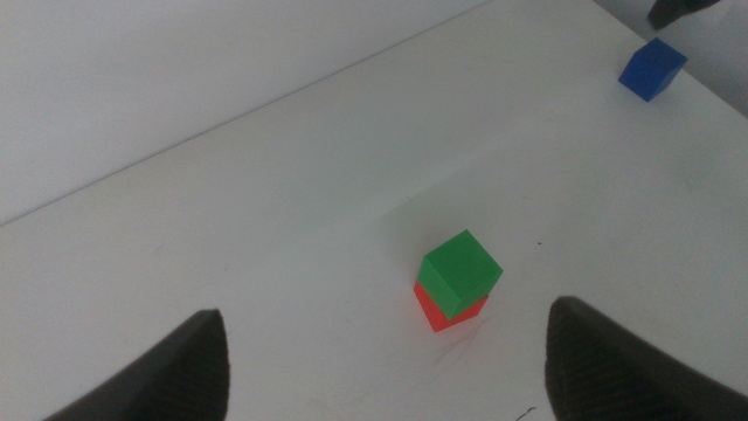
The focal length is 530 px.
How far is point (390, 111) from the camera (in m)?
0.700
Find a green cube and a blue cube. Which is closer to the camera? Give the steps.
Green cube: pixel (461, 270), depth ≈ 46.1 cm
Blue cube: pixel (656, 63), depth ≈ 70.5 cm
Comparison: 46.1 < 70.5
Closer: green cube
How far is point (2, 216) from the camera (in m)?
0.578
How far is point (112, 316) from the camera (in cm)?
54.3
